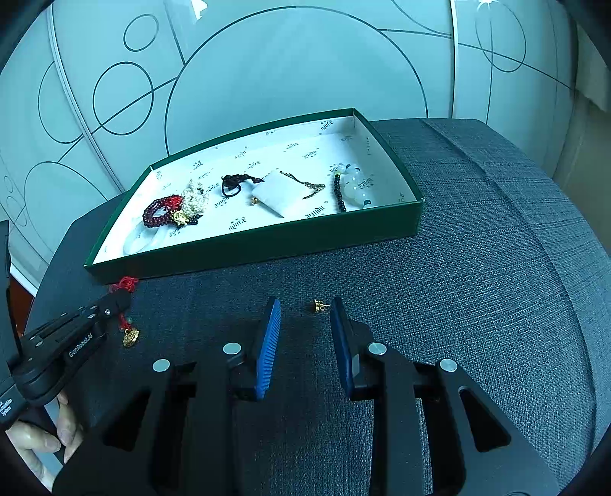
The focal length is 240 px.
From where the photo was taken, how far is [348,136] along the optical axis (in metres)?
0.289

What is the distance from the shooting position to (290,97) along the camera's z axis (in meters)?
0.326

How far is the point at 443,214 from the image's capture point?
0.176 meters

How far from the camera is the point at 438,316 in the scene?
125 millimetres

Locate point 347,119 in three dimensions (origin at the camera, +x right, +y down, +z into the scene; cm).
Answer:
(5.8, -17.5, 28.6)

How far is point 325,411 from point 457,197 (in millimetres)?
208

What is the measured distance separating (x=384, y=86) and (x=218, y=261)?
0.378 metres

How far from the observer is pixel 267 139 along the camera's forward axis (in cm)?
30.3

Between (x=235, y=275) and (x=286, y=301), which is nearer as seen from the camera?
(x=286, y=301)

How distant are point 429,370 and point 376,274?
0.302ft

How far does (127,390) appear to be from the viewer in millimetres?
46

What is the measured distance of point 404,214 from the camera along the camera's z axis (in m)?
0.148

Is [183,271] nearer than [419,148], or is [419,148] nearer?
[183,271]

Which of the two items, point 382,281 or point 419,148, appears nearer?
point 382,281

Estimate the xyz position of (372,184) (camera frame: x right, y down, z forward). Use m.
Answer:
(0.064, -0.060, 0.214)

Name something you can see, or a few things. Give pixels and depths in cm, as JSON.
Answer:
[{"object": "green box", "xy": [267, 239], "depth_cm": 15.8}, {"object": "gold earring", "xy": [320, 305], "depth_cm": 14.5}]

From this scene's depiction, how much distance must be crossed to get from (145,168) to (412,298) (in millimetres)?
504

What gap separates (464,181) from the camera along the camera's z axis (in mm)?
199
